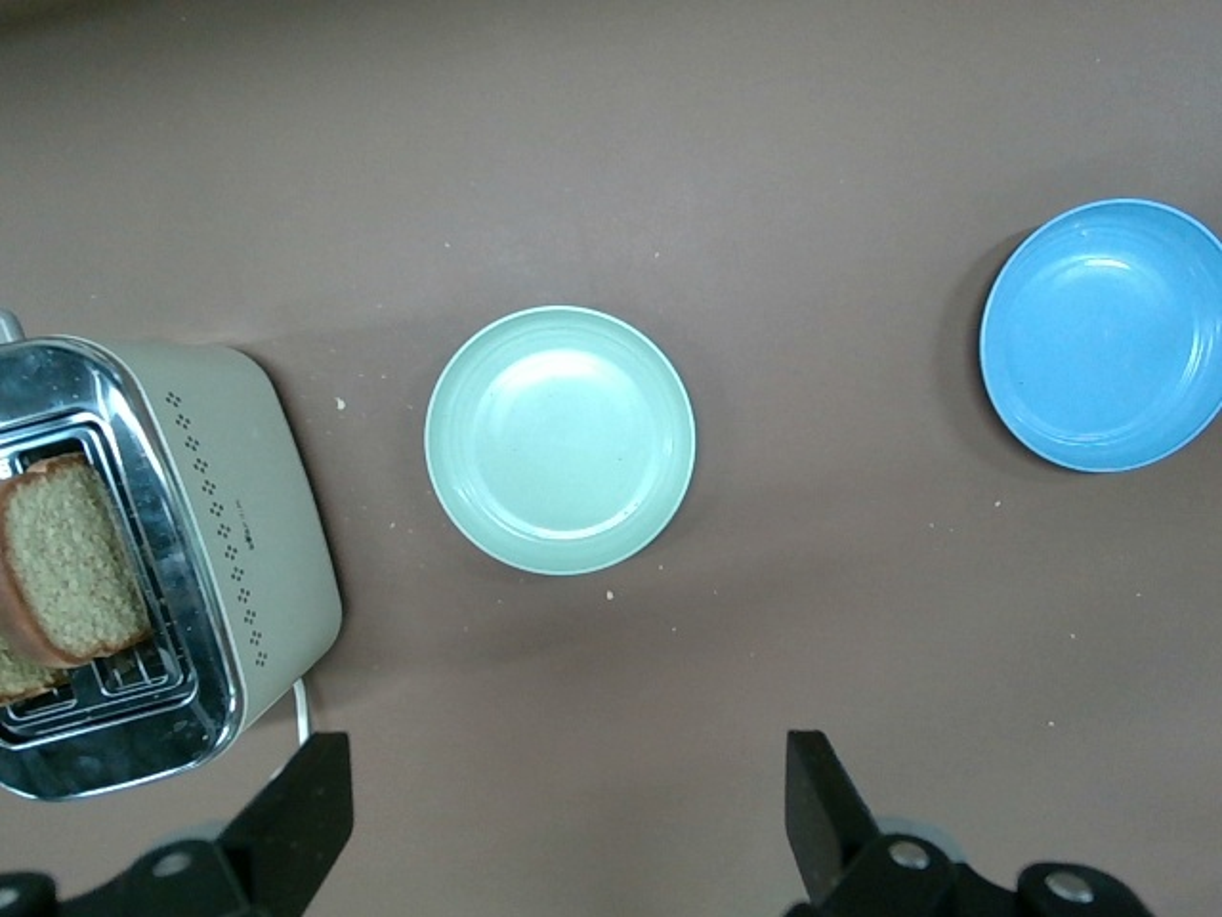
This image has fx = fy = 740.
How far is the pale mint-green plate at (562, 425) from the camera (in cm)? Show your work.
True size ≈ 20.0 cm
Edges: (560, 306), (560, 574)
Apparent size = 574 − 306 = 268 px
Distance from the camera = focal length × true size / apparent size = 740 × 20.0 / 268 = 55.2 cm
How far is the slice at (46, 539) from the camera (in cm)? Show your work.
True size ≈ 10.0 cm
Edges: (25, 474), (86, 661)
Apparent size = √((86 − 25)² + (661 − 474)²) = 197 px
Distance from the camera = focal length × true size / apparent size = 740 × 10.0 / 197 = 37.6 cm
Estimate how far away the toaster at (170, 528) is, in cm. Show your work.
True size ≈ 25.1 cm
Edges: (170, 344), (170, 774)
Apparent size = 774 − 344 = 430 px
Distance from the camera = focal length × true size / apparent size = 740 × 25.1 / 430 = 43.2 cm
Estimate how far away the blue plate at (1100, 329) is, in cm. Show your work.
True size ≈ 19.6 cm
Edges: (1100, 203), (1100, 470)
Apparent size = 470 − 203 = 267 px
Distance from the camera = focal length × true size / apparent size = 740 × 19.6 / 267 = 54.3 cm
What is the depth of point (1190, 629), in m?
0.593
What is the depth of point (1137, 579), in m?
0.587
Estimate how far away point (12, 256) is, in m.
0.547
